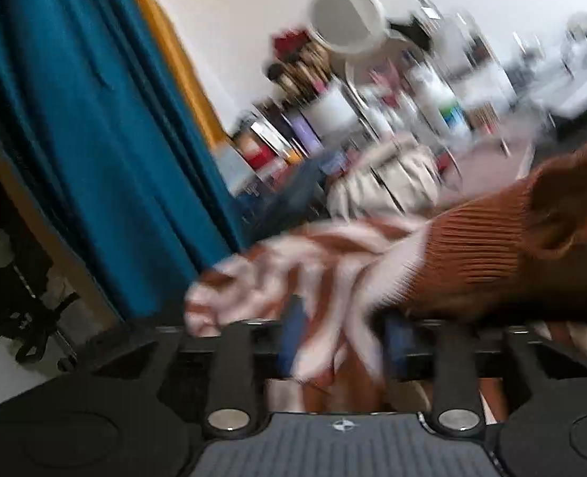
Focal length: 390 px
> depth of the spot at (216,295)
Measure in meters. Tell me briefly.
Measured from the camera, the spot at (216,295) is 0.305 meters away.
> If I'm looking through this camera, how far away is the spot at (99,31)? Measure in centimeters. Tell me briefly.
Measured from the camera, the spot at (99,31) is 48.7 centimeters away.
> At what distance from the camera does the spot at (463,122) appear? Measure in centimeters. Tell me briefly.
Relative to the camera, the spot at (463,122) sits at a depth of 76.9 centimeters.
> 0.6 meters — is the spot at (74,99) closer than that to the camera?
Yes.
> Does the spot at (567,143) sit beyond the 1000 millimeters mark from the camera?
No.
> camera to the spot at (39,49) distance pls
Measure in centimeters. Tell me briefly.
The spot at (39,49) lies at roughly 40.6 centimeters from the camera.
